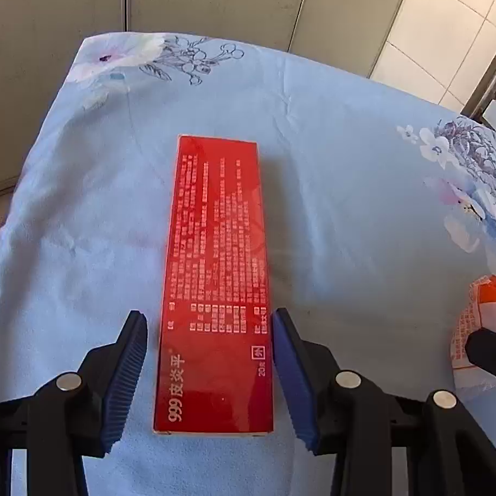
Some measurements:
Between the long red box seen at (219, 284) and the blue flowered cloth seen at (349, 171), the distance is 13.3 cm.
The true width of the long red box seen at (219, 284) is 3.9 cm.
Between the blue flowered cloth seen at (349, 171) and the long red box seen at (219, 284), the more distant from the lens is the blue flowered cloth.
